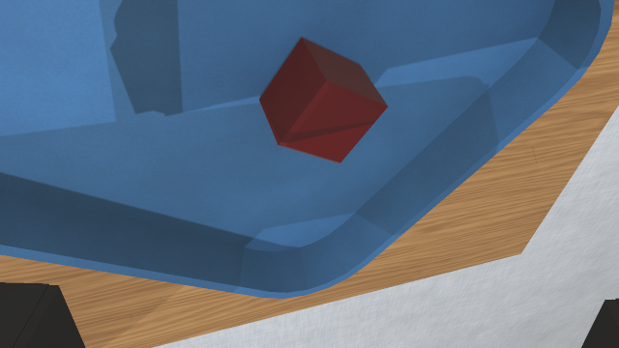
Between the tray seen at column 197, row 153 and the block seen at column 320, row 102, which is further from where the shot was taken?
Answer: The more distant is the tray.
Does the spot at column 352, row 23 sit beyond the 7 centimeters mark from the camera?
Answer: yes
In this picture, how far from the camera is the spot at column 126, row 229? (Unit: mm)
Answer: Somewhere near 198 millimeters.
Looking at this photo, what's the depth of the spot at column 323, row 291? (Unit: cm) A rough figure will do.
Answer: Looks like 30 centimeters.
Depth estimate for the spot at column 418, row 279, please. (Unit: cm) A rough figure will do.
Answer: It's 33 centimeters away.
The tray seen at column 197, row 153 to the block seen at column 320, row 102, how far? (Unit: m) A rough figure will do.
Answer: It comes to 0.06 meters.
